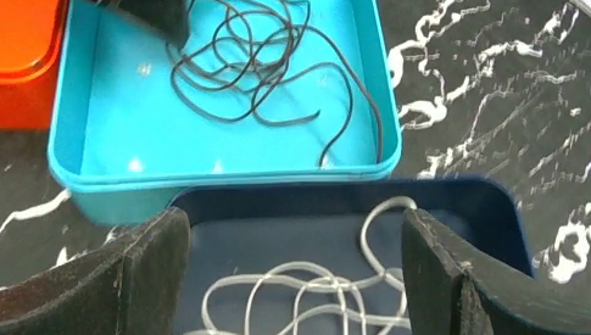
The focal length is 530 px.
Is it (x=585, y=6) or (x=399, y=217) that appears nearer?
(x=399, y=217)

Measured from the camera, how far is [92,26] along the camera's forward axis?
1.155 feet

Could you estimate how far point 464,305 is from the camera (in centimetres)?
8.6

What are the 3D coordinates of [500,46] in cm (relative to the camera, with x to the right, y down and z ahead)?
(15.7, -9.3, 39.7)

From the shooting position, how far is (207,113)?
0.344 meters

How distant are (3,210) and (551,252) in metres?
0.332

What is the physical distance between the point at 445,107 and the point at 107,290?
31.3cm

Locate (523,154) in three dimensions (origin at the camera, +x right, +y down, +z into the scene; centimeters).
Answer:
(15.7, -0.9, 35.6)

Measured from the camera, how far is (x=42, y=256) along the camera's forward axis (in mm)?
302

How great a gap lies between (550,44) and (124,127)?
1.057ft

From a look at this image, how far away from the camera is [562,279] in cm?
31.8

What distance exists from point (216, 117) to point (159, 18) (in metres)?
0.069

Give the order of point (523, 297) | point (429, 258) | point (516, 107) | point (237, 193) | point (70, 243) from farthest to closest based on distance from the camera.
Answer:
point (516, 107) > point (70, 243) > point (237, 193) > point (429, 258) > point (523, 297)

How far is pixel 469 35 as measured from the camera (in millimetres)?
399

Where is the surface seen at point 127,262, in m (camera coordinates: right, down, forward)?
(-0.032, 0.018, 0.103)

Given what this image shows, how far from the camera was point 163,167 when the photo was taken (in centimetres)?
32.9

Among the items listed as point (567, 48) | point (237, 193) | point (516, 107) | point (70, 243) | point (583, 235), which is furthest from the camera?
point (567, 48)

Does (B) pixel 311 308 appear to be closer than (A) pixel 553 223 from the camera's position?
Yes

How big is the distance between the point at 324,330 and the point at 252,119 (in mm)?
141

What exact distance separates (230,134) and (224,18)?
0.095m

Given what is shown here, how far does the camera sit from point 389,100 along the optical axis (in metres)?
0.299

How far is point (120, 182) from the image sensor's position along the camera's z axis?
0.878ft

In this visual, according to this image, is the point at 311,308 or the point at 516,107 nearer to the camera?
the point at 311,308
